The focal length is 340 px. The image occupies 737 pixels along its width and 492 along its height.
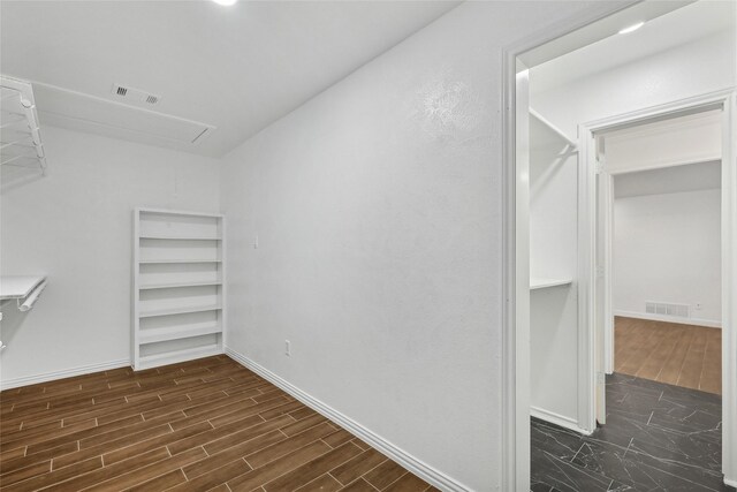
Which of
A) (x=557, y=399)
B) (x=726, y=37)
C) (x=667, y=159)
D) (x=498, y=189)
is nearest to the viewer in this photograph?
(x=498, y=189)

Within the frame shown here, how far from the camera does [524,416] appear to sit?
1.57 meters

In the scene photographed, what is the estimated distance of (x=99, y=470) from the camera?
76.5 inches

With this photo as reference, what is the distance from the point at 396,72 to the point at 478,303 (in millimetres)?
1441

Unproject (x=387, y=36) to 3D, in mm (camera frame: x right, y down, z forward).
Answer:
(111, -1222, 1998)

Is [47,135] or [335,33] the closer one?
[335,33]

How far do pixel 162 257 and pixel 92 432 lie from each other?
6.66 feet

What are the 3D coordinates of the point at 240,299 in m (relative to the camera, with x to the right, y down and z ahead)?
(-1.45, 0.60, 3.86)

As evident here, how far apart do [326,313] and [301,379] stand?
2.31 ft

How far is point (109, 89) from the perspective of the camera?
260cm

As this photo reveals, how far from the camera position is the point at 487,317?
5.23ft

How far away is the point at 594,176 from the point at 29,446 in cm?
412

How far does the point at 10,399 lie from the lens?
9.51 feet

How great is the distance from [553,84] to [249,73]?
7.30 feet

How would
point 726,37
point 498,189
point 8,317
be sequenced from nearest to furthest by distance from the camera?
point 498,189, point 726,37, point 8,317

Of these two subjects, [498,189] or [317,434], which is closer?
[498,189]

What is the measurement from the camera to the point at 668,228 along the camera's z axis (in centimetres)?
602

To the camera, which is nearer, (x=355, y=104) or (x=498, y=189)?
(x=498, y=189)

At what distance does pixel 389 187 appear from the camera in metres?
2.10

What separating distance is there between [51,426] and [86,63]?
2.52 metres

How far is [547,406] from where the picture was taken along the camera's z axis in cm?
254

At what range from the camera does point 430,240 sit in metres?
1.86

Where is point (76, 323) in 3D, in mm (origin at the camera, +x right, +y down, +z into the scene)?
(-2946, 779, 3457)
